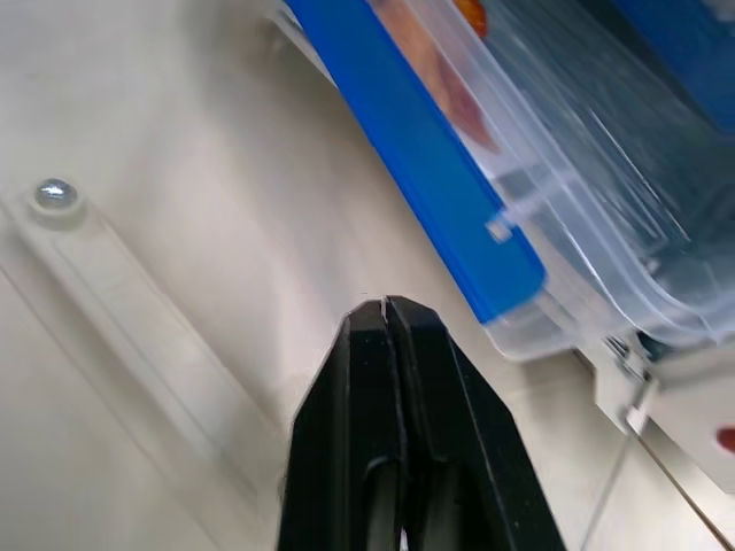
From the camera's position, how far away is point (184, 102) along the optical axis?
191mm

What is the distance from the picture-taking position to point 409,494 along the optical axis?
61 millimetres

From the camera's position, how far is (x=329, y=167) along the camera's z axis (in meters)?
0.20

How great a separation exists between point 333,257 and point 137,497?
0.10m

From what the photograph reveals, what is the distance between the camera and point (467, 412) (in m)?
0.06

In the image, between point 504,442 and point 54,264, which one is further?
point 54,264

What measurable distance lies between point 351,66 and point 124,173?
0.09m

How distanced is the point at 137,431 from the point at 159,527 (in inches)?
1.04

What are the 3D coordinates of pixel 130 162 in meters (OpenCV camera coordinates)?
(-0.085, -0.041, 0.168)

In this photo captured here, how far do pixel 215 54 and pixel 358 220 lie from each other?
0.342 feet

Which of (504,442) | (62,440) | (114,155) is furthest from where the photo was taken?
(114,155)

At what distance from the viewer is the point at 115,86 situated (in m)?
0.18

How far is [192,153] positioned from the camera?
181 mm

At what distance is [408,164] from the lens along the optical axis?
129mm

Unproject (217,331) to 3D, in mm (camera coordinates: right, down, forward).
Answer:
(-47, 19, 149)

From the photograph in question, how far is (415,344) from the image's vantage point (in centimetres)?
7.2

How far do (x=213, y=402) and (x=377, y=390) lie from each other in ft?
0.29

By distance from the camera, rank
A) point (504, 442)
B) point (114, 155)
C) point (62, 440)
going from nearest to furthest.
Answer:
point (504, 442) < point (62, 440) < point (114, 155)

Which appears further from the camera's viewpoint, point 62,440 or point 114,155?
point 114,155

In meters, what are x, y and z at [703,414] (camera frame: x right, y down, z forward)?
(0.126, 0.053, 0.164)

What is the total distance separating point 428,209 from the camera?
12.6 centimetres

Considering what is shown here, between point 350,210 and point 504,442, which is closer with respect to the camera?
point 504,442

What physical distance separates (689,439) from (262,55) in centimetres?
24.8
